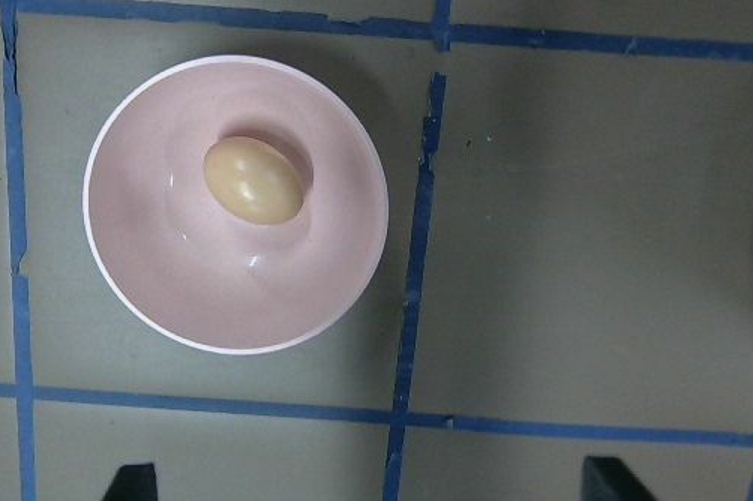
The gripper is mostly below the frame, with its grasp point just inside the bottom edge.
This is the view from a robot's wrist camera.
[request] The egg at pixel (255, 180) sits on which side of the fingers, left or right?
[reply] For the egg at pixel (255, 180), it's left.
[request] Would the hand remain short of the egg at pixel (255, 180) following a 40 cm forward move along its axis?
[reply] No
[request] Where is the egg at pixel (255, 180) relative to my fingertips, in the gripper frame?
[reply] The gripper should go 4.0 cm left, 6.1 cm up and 18.3 cm forward.
